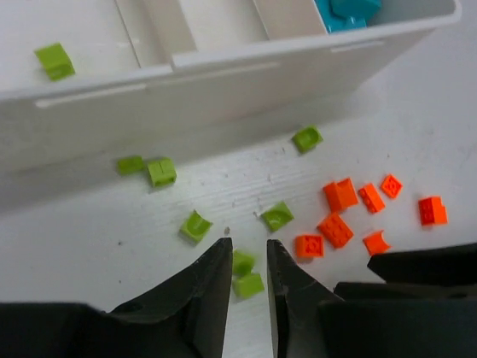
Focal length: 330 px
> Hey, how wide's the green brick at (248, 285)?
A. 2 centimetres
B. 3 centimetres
A
